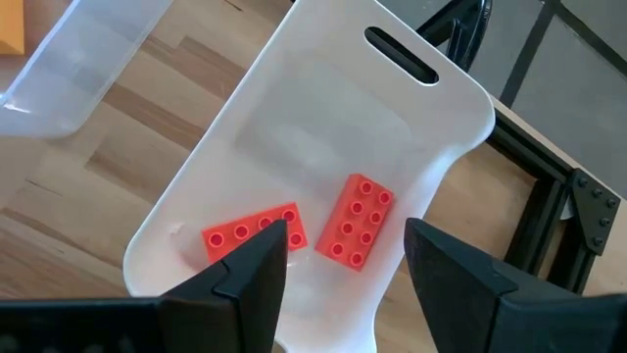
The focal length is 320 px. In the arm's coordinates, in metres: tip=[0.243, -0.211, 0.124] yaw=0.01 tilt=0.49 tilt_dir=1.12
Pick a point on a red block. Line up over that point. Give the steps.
Red block: at (225, 235)
Where the gripper would land: (290, 216)
Error right in the picture ≈ -0.047 m
Error up in the picture ≈ -0.012 m
Picture right, in the arm's axes = (cos(yaw), sin(yaw)) = (cos(0.01), sin(0.01)) = (1.000, 0.010)
Picture up, in the arm's axes = (-sin(yaw), cos(yaw)) = (-0.010, 1.000)
Move = error right × picture right + error up × picture up = -0.047 × (1.000, 0.010) + (-0.012) × (-0.010, 1.000) = (-0.047, -0.012) m
Target = tip + move = (0.243, -0.211) + (-0.047, -0.012) = (0.196, -0.223) m
Length of the move = √((-0.047)² + (-0.012)²) = 0.049 m
Already lined up (within 0.02 m)? 0.049 ≥ 0.02, so no
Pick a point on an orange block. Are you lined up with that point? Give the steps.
Orange block: at (12, 23)
Where the gripper would land: (290, 216)
Error right in the picture ≈ -0.171 m
Error up in the picture ≈ 0.116 m
Picture right, in the arm's axes = (cos(yaw), sin(yaw)) = (cos(0.01), sin(0.01)) = (1.000, 0.010)
Picture up, in the arm's axes = (-sin(yaw), cos(yaw)) = (-0.010, 1.000)
Move = error right × picture right + error up × picture up = -0.171 × (1.000, 0.010) + 0.116 × (-0.010, 1.000) = (-0.172, 0.114) m
Target = tip + move = (0.243, -0.211) + (-0.172, 0.114) = (0.071, -0.097) m
Length of the move = √((-0.172)² + 0.114²) = 0.206 m
Lined up (within 0.02 m)? 0.206 ≥ 0.02, so no
